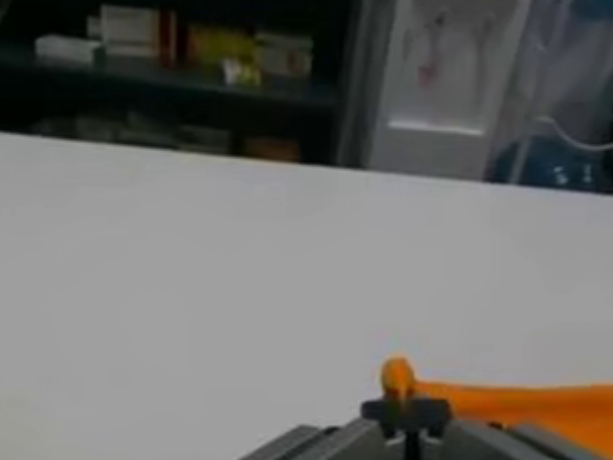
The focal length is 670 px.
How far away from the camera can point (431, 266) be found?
1.407ft

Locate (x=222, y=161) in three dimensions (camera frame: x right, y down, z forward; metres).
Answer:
(-0.063, -0.052, 0.520)

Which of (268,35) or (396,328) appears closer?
(396,328)

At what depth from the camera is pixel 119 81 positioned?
1570 millimetres

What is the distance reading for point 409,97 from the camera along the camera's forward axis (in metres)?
1.509

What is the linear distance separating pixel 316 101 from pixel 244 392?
1.319m

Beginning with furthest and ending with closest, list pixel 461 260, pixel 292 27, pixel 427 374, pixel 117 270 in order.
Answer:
pixel 292 27 > pixel 461 260 > pixel 117 270 > pixel 427 374

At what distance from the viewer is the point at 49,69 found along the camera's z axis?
1552 millimetres

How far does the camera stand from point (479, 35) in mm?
1435

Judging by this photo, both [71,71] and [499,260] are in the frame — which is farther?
[71,71]

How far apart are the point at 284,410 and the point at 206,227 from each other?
0.537 feet

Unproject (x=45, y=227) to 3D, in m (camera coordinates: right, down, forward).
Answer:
(-0.158, -0.001, 0.419)

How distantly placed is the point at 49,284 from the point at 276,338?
0.420ft

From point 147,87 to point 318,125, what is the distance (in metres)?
0.496

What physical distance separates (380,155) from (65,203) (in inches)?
46.42

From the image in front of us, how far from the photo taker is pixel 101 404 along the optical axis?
0.998 ft

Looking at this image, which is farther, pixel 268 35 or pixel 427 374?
pixel 268 35

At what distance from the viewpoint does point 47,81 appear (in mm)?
1836

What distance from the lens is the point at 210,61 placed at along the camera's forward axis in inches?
66.57

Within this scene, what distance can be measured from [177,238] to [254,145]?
1.462 metres

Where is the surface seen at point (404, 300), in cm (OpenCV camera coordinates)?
(6.0, 4.2, 39.6)

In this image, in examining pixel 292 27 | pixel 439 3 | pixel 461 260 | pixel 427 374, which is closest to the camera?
pixel 427 374

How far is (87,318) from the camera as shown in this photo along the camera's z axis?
0.354 m
